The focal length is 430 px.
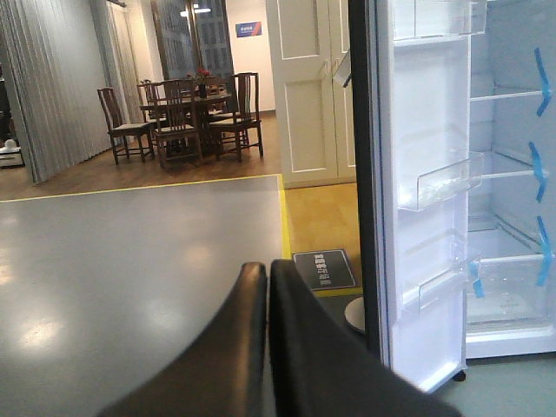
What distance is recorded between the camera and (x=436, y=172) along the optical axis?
1.034 meters

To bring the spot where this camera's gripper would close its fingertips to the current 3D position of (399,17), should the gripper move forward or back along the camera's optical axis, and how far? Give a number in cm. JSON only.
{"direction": "forward", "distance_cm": 80.5}

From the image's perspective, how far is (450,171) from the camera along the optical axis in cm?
105.2

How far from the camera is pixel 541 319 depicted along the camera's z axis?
132.6 centimetres

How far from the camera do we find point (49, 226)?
3.539 metres

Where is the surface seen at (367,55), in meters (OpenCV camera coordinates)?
(0.217, -0.291, 0.940)

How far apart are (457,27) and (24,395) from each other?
1.840m

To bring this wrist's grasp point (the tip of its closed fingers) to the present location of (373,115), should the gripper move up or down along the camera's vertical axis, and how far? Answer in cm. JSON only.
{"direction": "up", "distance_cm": 19.7}

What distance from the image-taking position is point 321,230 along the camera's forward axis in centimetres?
284.8

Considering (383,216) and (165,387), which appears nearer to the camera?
(165,387)

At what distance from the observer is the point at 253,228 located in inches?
115.96

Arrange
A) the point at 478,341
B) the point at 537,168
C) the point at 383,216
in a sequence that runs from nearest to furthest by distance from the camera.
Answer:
the point at 383,216, the point at 537,168, the point at 478,341

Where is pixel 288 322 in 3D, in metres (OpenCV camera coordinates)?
(0.004, 0.027, 0.087)

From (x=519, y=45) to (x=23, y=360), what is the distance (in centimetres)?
224.5

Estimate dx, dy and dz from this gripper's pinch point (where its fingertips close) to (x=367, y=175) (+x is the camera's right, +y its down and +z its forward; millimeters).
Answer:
(236, -63, 897)

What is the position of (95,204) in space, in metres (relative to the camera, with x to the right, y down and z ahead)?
(-1.615, 0.147, 4.032)

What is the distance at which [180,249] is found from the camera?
9.005 ft

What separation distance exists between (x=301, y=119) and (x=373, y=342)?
2965 millimetres

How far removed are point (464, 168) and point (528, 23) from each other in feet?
2.368

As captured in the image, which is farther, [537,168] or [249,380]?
[537,168]

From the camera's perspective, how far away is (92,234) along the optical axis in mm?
3226

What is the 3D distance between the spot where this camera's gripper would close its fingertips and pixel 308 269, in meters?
2.200

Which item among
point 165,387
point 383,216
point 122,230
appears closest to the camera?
point 165,387

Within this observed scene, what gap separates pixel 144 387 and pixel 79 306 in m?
2.379

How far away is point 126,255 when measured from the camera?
274.9 centimetres

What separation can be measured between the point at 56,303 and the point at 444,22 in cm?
217.6
